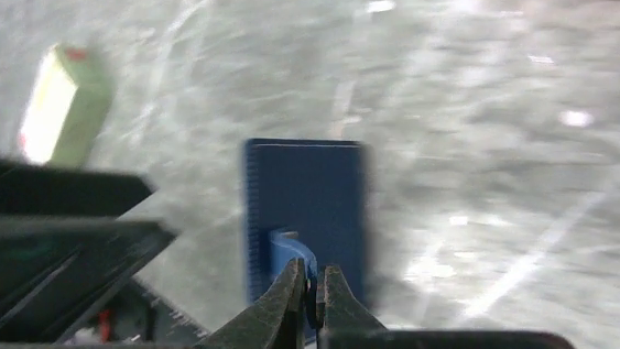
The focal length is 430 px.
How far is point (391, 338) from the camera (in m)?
0.03
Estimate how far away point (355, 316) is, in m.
0.09
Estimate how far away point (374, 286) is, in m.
0.25
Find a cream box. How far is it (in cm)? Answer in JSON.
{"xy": [61, 106], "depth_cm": 36.2}
